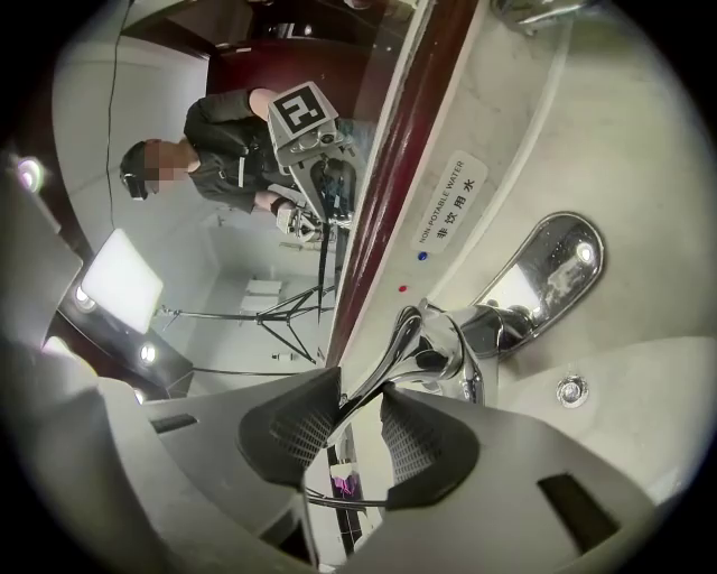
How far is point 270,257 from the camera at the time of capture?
5.423 feet

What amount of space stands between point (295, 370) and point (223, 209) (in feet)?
5.414

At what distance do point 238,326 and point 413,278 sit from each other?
164.7 cm

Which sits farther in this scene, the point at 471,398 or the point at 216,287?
the point at 216,287

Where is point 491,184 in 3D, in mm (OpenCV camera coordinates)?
(122, -100, 121)

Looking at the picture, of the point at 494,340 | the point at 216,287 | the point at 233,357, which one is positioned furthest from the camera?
the point at 216,287

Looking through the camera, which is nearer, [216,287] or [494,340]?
[494,340]

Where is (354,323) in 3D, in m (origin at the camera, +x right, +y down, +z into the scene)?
(-0.010, 0.050, 0.252)

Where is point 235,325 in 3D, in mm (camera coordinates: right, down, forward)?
(-1132, 318, 1307)

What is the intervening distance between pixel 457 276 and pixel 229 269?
2.153 m

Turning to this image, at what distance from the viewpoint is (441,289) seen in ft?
0.708

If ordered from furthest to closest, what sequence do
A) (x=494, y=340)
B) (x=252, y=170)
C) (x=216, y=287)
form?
1. (x=216, y=287)
2. (x=252, y=170)
3. (x=494, y=340)

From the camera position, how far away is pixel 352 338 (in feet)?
0.946

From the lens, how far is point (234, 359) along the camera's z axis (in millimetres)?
1142

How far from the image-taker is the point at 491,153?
0.098m

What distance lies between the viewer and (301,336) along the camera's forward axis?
142.5 cm

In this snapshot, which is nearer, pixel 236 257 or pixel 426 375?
pixel 426 375

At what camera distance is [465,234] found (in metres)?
0.163

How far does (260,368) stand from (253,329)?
0.360m

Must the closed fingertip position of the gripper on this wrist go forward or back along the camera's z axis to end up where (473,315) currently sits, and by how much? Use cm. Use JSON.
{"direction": "forward", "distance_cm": 2.7}

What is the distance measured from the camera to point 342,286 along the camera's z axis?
20.3cm

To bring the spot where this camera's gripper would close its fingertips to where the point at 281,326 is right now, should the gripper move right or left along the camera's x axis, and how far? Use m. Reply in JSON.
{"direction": "left", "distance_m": 0.704}

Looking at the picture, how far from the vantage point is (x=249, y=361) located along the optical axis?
116.6 cm

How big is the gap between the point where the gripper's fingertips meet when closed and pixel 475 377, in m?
0.094

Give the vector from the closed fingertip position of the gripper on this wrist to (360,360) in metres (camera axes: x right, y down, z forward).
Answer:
(0.004, 0.116, 0.285)

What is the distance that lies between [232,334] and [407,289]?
1.629 m

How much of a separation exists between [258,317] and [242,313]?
0.942 metres
